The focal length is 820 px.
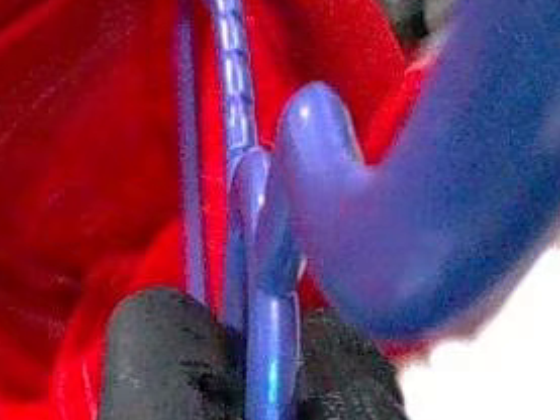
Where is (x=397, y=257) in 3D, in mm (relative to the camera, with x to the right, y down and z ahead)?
(8, 3, 58)

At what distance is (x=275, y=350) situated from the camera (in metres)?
0.071

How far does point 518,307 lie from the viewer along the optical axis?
0.851ft

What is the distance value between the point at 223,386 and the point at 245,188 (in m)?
0.027

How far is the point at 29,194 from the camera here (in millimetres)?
205

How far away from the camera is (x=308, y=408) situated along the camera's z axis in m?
0.070

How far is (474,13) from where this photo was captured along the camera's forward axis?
0.166 feet

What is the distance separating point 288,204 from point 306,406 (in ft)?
0.058

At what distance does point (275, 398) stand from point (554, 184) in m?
0.030

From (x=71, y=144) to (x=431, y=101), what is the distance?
16.3cm

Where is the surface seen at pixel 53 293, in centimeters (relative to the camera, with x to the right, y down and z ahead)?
(-6.1, 2.3, 21.4)

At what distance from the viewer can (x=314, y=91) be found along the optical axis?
7.1 cm

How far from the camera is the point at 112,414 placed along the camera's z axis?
66 mm

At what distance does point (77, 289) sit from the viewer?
0.706 feet
